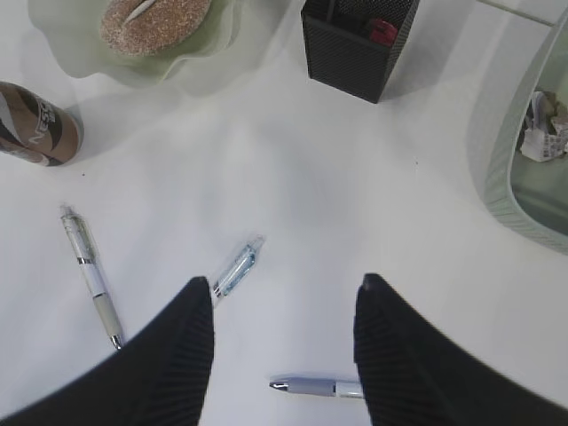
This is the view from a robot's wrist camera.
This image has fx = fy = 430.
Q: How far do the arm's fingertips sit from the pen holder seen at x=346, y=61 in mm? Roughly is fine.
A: 277mm
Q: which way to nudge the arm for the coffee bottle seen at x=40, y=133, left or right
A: left
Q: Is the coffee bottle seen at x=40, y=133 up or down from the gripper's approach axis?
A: down
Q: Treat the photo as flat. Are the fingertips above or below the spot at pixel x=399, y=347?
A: above
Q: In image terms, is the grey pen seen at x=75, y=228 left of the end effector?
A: yep
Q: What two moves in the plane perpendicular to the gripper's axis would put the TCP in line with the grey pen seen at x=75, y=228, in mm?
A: left: 191mm / down: 127mm
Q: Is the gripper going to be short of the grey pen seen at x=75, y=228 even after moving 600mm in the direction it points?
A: nope
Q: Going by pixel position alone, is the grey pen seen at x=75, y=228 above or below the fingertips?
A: above
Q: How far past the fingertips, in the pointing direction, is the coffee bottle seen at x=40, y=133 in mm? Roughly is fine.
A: 274mm
